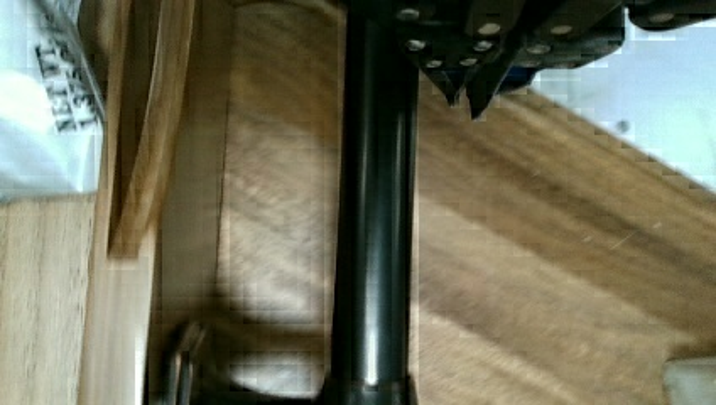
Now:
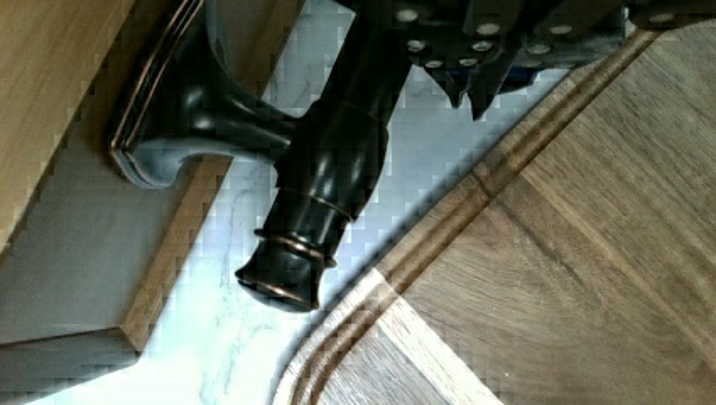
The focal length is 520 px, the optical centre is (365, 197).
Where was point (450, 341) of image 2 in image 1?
out of view
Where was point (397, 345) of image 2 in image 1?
out of view
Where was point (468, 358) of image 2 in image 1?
out of view
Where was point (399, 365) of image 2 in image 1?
out of view
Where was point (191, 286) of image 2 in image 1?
out of view
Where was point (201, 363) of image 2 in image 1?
out of view
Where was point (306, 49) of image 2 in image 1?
out of view
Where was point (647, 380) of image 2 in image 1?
out of view
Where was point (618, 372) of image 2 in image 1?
out of view
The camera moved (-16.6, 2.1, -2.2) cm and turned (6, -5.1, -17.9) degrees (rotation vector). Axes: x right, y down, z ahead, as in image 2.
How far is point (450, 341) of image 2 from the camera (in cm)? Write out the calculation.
Same point in image 1: out of view, so can't triangulate
Depth by eye: about 20.6 cm
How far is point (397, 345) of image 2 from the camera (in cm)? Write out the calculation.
Same point in image 1: out of view, so can't triangulate
Depth by eye: about 20.5 cm
